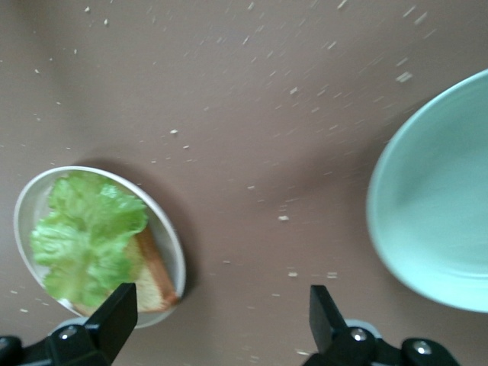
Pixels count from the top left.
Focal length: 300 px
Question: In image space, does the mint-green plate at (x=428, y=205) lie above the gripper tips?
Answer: Yes.

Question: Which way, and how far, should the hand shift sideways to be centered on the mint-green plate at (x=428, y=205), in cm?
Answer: Something like 16.5 cm to the right.

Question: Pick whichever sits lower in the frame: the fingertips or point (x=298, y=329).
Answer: Point (x=298, y=329) is lower in the frame.

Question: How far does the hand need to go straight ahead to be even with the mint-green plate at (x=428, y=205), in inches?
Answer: 3.4 in ahead.

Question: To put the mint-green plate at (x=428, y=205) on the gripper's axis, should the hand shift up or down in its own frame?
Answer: You'd move up.

